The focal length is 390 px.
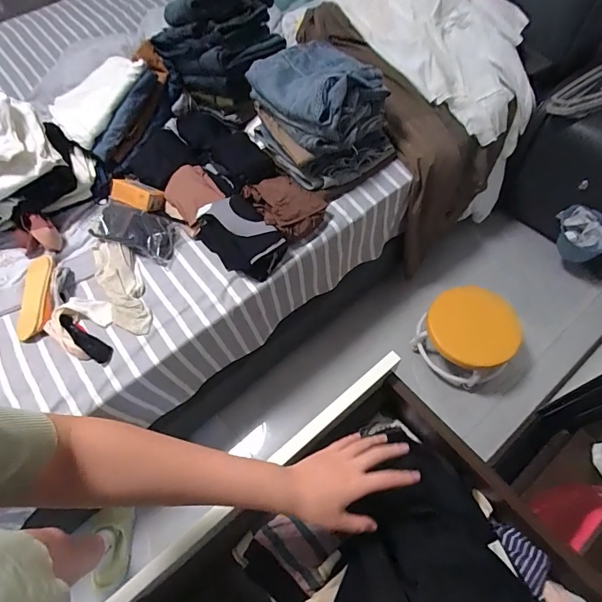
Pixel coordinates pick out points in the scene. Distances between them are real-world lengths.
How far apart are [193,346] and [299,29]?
3.516ft

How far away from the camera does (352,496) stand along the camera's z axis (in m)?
0.409

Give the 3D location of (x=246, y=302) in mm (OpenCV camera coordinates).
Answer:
(-125, 4, 898)

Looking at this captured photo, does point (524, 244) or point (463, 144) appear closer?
point (463, 144)

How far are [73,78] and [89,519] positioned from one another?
1.384m

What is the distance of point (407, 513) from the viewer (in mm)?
503

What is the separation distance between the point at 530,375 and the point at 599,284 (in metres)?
0.440

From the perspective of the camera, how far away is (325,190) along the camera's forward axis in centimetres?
97.9

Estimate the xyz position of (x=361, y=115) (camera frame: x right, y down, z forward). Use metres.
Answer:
(0.141, -0.433, 0.907)

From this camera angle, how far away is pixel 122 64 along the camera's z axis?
105.9 centimetres

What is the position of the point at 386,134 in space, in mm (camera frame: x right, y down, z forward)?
(223, -436, 1015)

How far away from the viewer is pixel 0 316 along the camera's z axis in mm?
890

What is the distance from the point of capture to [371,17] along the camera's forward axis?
114.7cm

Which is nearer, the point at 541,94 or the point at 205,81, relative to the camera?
the point at 205,81

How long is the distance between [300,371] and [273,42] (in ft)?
3.016

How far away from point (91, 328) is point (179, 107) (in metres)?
0.693

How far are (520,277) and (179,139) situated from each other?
129.3 cm

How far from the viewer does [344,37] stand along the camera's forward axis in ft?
3.796

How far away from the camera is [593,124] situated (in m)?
1.143

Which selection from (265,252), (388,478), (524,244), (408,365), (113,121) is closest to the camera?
(388,478)

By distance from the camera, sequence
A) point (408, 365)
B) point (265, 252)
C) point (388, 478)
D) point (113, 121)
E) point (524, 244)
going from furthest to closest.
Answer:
point (524, 244) → point (408, 365) → point (113, 121) → point (265, 252) → point (388, 478)

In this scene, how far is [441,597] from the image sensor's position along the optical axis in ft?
1.448

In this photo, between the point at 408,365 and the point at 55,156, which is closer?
the point at 55,156
